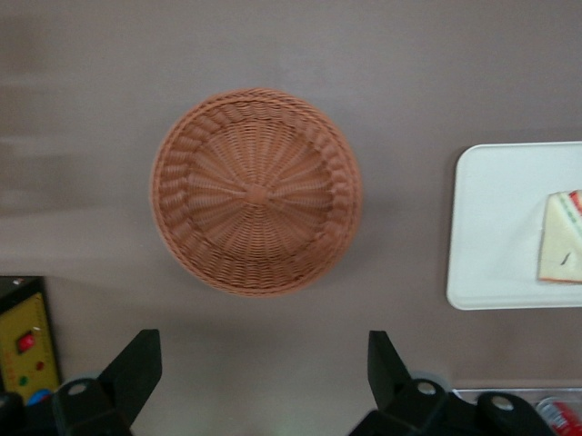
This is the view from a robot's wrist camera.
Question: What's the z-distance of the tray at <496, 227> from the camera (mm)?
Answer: 549

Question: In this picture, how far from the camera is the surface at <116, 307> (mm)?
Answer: 594

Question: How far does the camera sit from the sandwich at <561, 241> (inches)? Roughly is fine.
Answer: 22

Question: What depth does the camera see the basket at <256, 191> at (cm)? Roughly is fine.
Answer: 53

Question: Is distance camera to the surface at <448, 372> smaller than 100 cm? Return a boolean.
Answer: True

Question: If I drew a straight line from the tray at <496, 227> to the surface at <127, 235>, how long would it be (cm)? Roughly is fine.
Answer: 58

